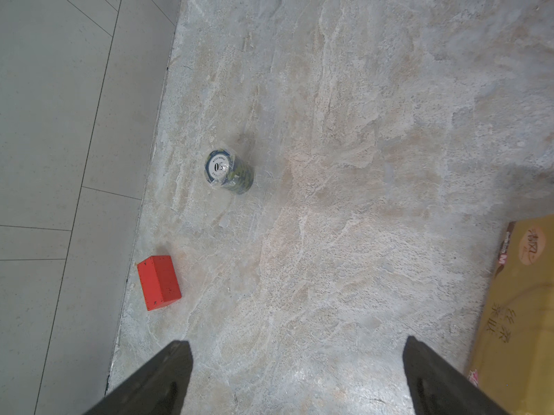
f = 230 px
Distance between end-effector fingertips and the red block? 25.3 centimeters.
